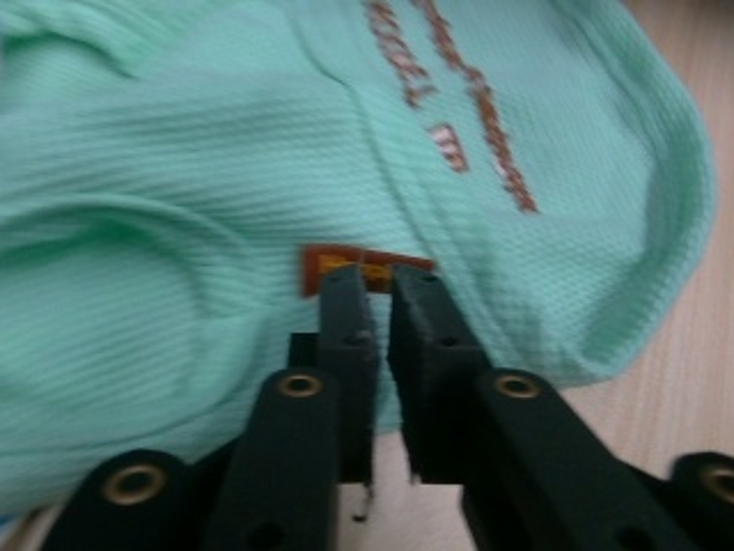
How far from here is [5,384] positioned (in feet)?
0.270

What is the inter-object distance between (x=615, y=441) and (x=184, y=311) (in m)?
0.109

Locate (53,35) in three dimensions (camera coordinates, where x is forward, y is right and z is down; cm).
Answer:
(11.7, -7.8, -5.9)

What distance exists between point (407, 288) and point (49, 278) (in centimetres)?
6.8

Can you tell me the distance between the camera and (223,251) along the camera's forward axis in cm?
9.9

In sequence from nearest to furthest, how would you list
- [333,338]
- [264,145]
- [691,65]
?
[333,338], [264,145], [691,65]

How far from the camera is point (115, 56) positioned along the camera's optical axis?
0.121 meters

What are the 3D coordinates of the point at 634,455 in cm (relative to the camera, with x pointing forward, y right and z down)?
(12.9, 6.7, 4.5)

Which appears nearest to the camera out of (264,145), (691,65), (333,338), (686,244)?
(333,338)

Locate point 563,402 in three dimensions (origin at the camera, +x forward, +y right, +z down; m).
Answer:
(0.067, 0.025, 0.017)

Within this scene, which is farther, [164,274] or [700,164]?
[700,164]

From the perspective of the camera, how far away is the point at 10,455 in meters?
0.078

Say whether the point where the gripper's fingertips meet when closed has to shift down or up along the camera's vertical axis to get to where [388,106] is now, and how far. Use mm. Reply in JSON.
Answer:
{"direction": "up", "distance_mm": 51}

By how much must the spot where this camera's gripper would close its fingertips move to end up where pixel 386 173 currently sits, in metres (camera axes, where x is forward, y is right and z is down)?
(0.000, 0.003, -0.031)

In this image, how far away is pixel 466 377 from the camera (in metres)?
0.075

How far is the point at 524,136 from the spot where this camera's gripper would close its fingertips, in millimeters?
69

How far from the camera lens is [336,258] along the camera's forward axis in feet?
0.340

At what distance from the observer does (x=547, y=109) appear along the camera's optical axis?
0.487ft

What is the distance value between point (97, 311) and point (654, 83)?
0.550 ft

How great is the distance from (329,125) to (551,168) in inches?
2.55

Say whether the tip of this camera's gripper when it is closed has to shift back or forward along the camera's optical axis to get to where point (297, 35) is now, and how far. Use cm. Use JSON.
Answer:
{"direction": "forward", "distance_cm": 3.4}

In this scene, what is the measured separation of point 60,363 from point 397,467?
0.069m

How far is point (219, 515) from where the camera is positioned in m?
0.048

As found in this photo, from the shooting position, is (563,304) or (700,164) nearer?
(563,304)

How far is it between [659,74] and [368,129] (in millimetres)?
104

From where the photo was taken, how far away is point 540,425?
6.2 centimetres

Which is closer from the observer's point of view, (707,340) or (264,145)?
(264,145)
